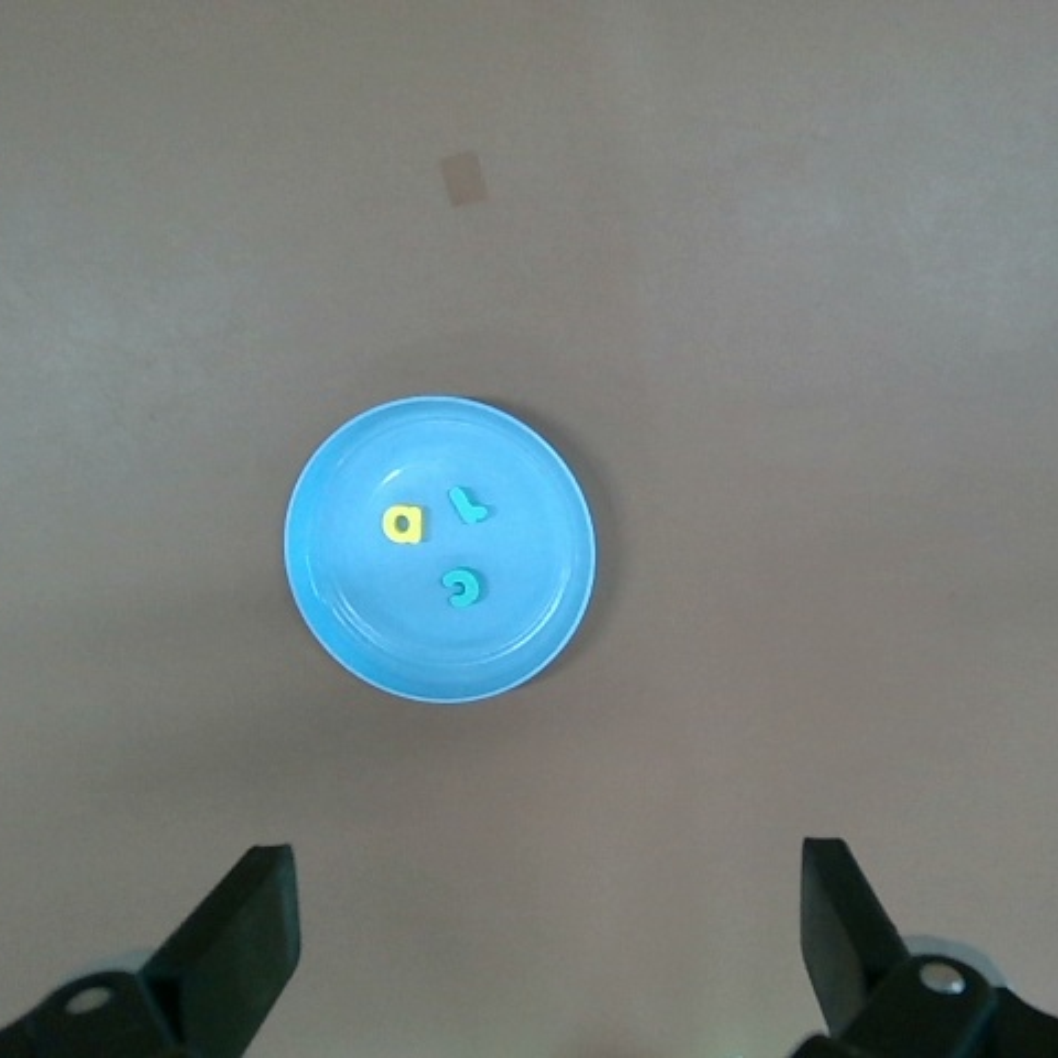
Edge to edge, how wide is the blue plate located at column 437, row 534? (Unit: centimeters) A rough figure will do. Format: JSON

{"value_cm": 20}

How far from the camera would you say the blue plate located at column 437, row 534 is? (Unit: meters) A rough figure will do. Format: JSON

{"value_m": 0.56}

